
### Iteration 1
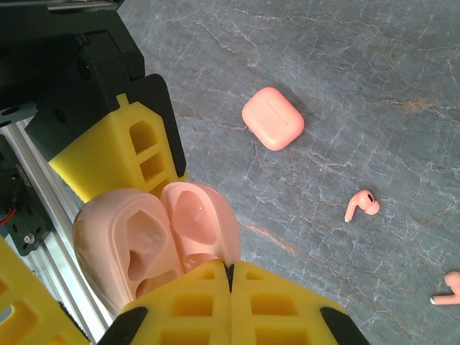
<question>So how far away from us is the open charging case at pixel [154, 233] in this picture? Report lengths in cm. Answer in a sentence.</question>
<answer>I'd say 8.6cm.</answer>
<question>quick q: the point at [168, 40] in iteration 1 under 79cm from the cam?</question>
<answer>Yes.</answer>
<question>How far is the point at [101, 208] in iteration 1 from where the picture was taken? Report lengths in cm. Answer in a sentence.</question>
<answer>I'd estimate 7.7cm.</answer>

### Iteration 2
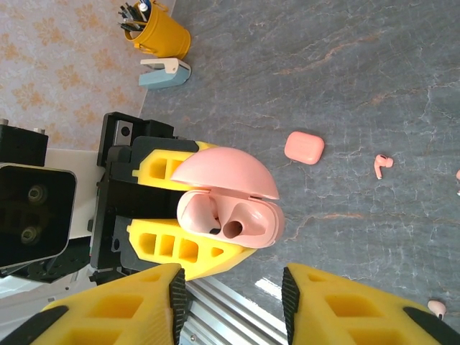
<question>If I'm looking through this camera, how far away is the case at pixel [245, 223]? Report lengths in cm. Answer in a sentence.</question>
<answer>It's 12.2cm away.</answer>
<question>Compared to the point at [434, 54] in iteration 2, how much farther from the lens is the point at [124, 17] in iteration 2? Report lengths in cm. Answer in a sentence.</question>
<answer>The gap is 23.3cm.</answer>
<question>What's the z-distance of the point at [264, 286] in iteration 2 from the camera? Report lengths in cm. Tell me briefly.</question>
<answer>Roughly 44.9cm.</answer>

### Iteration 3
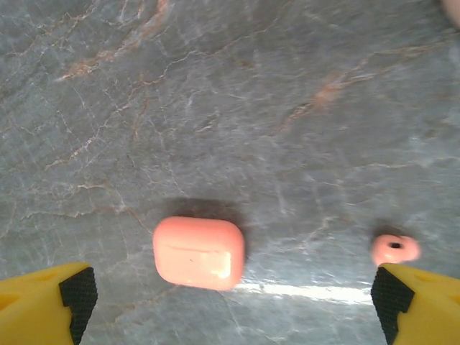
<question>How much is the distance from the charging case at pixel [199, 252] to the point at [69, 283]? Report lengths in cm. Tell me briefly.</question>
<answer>Around 9.6cm, point to point.</answer>
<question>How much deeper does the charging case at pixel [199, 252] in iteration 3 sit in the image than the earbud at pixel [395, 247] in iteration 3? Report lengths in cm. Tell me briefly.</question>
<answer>Approximately 2.3cm.</answer>

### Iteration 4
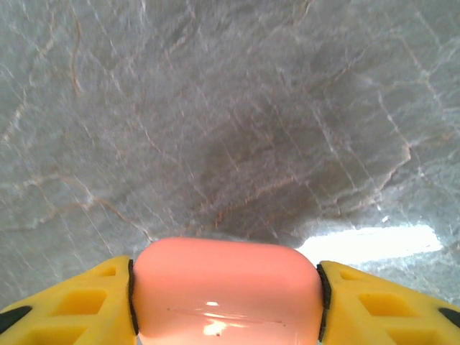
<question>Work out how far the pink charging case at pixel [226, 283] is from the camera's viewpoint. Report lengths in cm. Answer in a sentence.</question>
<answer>Its depth is about 7.5cm.</answer>
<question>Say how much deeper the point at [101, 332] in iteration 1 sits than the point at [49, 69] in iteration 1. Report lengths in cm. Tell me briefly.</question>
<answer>26.1cm, approximately.</answer>
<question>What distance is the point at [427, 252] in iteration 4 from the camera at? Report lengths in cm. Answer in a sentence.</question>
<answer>It's 10.7cm away.</answer>
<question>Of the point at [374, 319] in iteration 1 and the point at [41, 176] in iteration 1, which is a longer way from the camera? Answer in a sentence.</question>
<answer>I think the point at [41, 176] in iteration 1.</answer>
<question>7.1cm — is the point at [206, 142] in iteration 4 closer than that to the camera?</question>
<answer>No.</answer>
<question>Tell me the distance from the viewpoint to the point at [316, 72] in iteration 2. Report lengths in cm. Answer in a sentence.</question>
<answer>The depth is 46.0cm.</answer>
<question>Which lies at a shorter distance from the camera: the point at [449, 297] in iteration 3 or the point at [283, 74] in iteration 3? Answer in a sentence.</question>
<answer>The point at [449, 297] in iteration 3 is nearer.</answer>
